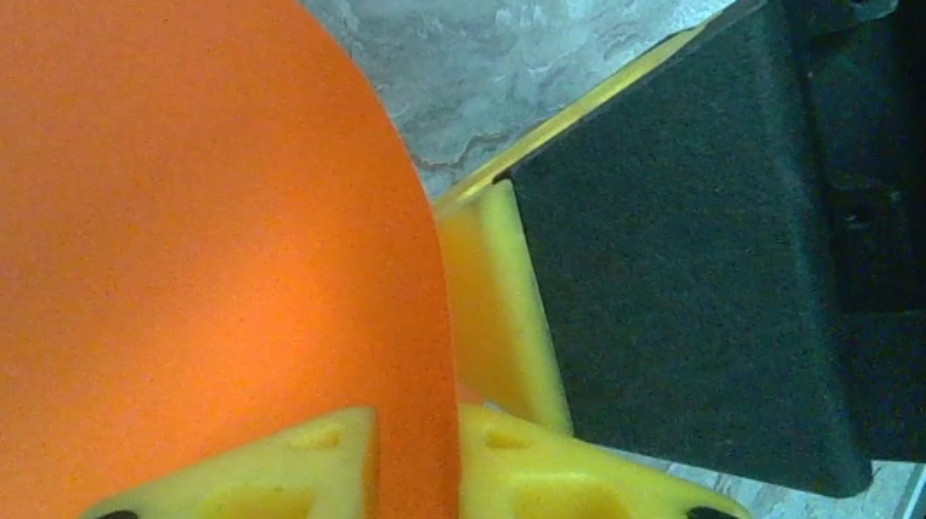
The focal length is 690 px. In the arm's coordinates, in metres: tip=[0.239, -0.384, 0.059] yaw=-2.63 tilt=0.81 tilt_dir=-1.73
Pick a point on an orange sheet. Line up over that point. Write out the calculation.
Orange sheet: at (136, 241)
Spot straight below the gripper: (314, 411)
Error right in the image ≈ -0.029 m
Error up in the image ≈ 0.029 m
Image right, in the arm's axes = (cos(yaw), sin(yaw)) = (cos(-2.63), sin(-2.63)) = (-0.872, -0.490)
Image up, in the arm's axes = (-sin(yaw), cos(yaw)) = (0.490, -0.872)
Move = error right * image right + error up * image up = -0.029 * (-0.872, -0.490) + 0.029 * (0.490, -0.872) = (0.039, -0.011) m
Target = tip + move = (0.239, -0.384) + (0.039, -0.011) = (0.278, -0.395) m
Distance to move = sqrt(0.039^2 + (-0.011)^2) = 0.041 m
Lined up before the move (within 0.02 m)? 0.041 >= 0.02, so no
